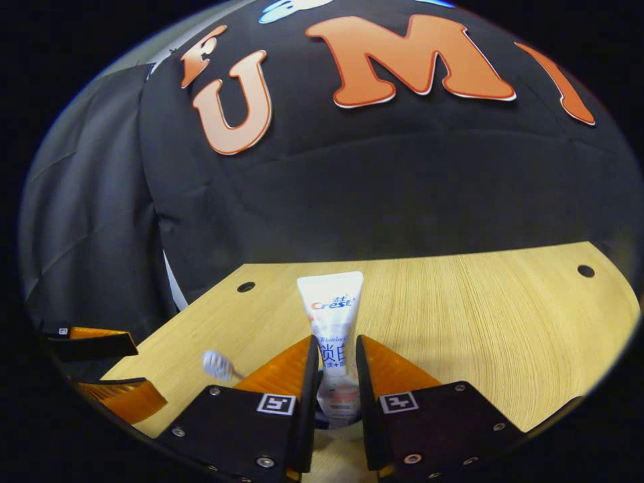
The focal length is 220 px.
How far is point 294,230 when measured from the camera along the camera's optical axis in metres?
0.591

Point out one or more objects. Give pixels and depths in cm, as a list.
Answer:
- tube (333, 315): 12.7 cm

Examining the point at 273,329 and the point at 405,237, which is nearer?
the point at 273,329

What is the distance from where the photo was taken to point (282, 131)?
1.466 feet

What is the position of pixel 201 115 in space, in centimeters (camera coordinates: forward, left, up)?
(49.3, 36.3, 44.9)

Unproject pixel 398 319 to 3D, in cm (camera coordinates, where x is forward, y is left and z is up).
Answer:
(29.9, -11.7, -13.1)

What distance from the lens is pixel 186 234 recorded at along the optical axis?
723mm

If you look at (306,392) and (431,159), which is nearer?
(306,392)

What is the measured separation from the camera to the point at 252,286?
57.3 cm

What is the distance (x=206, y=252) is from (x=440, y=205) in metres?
0.772

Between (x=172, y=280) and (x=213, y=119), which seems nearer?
(x=213, y=119)

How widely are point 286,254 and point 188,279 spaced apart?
0.463 m

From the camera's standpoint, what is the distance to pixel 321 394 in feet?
0.378

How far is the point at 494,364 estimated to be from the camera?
15.4 centimetres

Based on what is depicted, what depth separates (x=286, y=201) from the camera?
1.806ft

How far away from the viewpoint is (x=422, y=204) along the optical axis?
41.9 cm

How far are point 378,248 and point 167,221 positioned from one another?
76.0 cm

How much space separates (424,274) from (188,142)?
2.650ft
